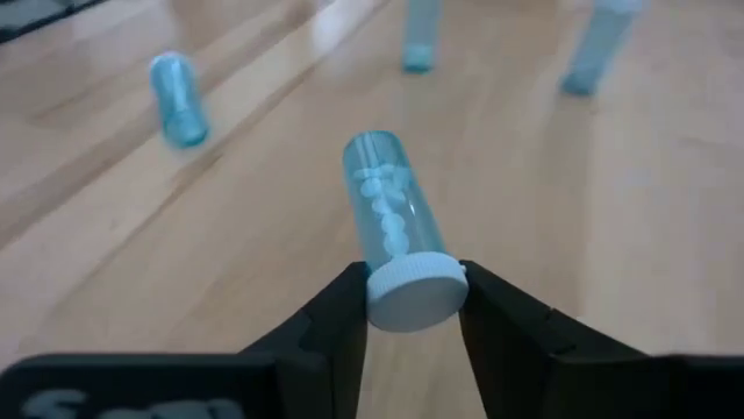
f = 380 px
(1) Would the blue bottle seen at (171,70) go between two walls 9 mm apart?
Solution: nope
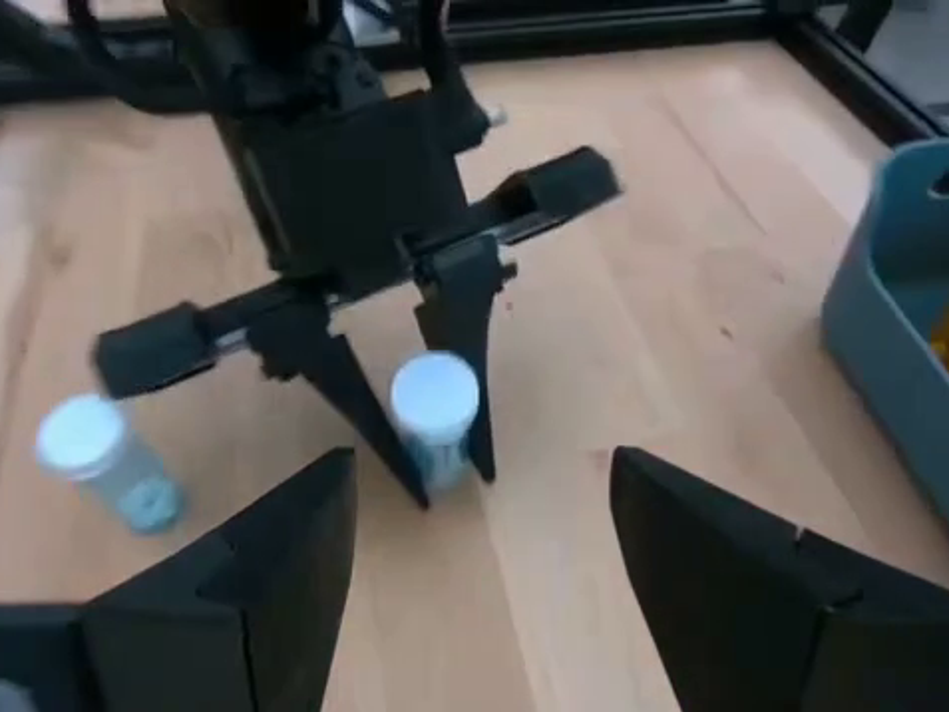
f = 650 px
(2) Would the pale round cap seen at (432,384) go between two walls 43 mm apart?
Solution: yep
